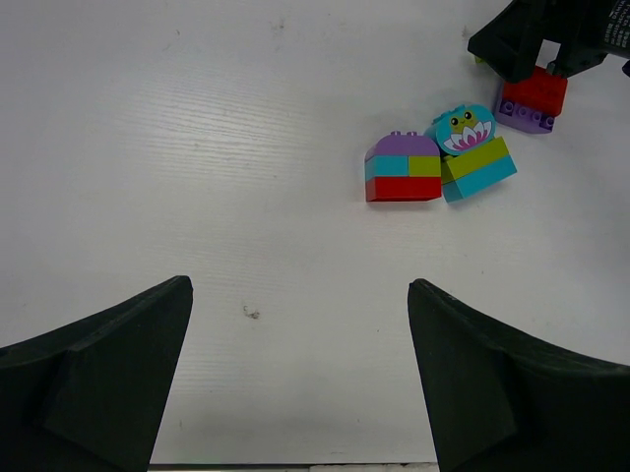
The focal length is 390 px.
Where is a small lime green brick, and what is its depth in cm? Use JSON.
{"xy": [423, 166], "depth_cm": 34.6}
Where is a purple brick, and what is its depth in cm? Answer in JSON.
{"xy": [411, 143], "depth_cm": 34.5}
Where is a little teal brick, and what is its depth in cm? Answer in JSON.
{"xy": [381, 166], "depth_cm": 34.0}
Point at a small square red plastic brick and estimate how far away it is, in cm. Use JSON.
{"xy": [381, 189], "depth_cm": 34.0}
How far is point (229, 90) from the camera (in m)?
0.35
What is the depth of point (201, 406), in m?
0.34
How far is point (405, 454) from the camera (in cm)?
37.1
